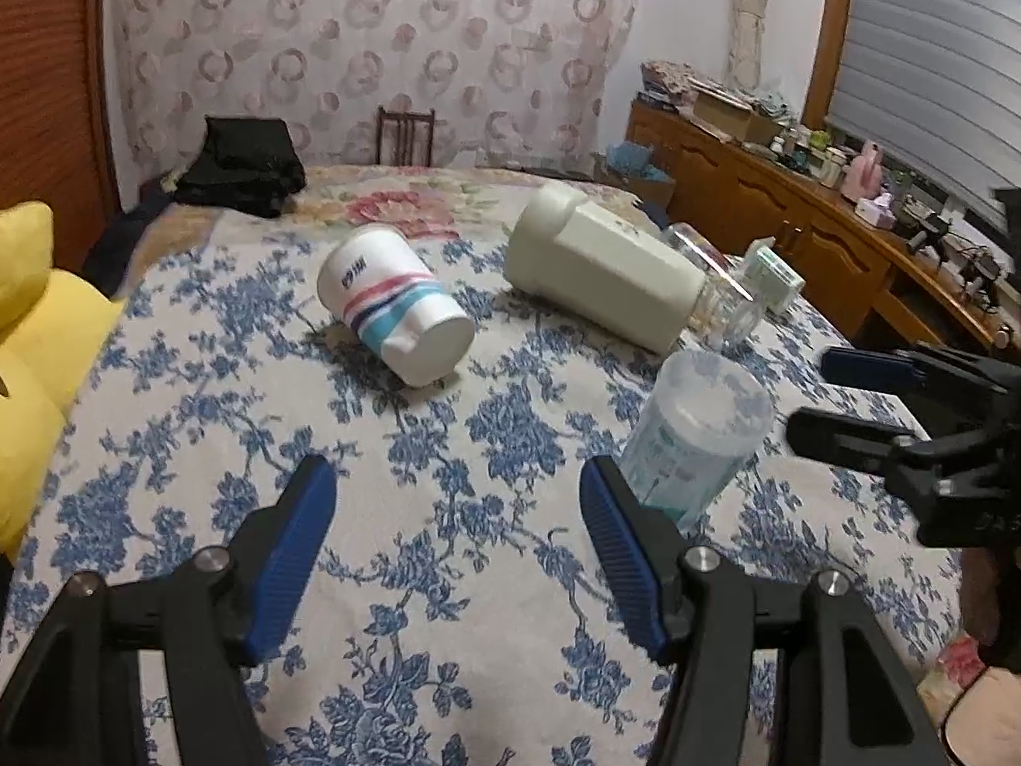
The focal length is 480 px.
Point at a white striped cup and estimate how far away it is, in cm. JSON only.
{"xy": [400, 315], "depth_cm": 26.1}
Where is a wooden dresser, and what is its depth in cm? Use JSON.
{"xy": [815, 237], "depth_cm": 117.7}
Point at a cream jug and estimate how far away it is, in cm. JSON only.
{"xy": [602, 280], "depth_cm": 31.5}
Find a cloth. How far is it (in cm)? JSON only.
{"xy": [388, 680], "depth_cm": 15.0}
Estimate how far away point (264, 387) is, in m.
0.27
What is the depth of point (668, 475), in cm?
18.6
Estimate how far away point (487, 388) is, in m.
0.29
